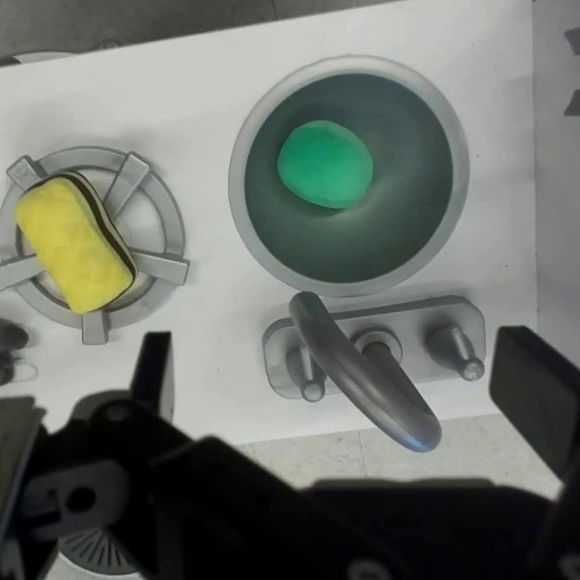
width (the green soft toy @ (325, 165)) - 0.067 metres
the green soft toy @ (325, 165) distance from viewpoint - 0.414 metres
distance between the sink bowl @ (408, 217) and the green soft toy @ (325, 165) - 0.069 metres
